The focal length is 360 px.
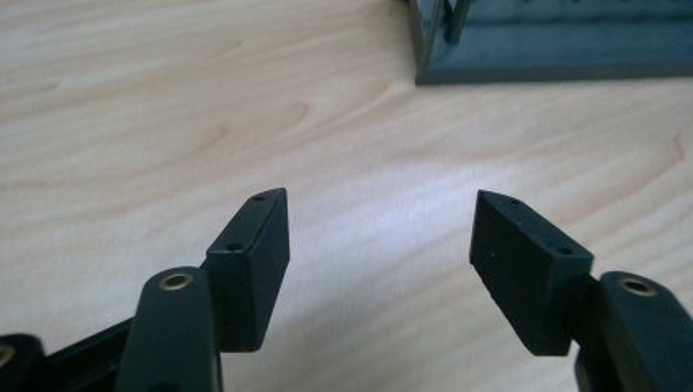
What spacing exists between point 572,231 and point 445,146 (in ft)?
0.23

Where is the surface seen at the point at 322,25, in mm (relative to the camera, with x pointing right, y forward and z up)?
(-15, 226, 110)

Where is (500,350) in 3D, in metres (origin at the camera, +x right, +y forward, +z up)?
(0.059, 0.135, -0.059)

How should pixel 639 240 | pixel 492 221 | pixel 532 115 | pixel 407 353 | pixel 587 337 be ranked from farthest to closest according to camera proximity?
pixel 532 115 → pixel 639 240 → pixel 407 353 → pixel 492 221 → pixel 587 337

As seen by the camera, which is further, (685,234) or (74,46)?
(74,46)

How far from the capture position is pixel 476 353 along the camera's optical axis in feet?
0.44

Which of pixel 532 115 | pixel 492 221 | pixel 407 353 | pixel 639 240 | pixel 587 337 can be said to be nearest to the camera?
pixel 587 337

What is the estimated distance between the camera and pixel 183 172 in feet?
0.54

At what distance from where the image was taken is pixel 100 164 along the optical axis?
0.537 feet

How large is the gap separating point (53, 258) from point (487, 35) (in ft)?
0.78

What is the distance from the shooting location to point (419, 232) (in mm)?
157

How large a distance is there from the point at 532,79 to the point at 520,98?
0.68 inches

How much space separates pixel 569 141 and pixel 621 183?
33mm

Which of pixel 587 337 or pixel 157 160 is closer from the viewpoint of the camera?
pixel 587 337

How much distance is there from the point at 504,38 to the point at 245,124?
15.4cm

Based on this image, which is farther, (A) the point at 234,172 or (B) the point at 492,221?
(A) the point at 234,172

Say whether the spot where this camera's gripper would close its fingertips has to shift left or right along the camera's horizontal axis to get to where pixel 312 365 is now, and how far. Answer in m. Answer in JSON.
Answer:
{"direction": "left", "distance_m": 0.022}

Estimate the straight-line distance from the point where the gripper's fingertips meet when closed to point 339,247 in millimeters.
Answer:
42

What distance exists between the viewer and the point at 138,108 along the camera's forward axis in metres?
0.18

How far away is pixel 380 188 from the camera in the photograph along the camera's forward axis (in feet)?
0.55

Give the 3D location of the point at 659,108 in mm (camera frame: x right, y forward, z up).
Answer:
(185, 208, 52)

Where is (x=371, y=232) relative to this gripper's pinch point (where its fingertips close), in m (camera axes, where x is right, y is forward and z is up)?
(0.001, 0.042, -0.008)

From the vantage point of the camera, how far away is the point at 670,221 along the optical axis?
6.66 inches

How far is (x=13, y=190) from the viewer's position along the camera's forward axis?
0.504 feet

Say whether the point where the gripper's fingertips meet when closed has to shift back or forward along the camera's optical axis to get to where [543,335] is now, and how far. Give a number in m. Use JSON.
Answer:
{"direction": "back", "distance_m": 0.041}

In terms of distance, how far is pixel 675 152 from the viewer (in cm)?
19.1

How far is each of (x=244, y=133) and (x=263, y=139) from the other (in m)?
0.01
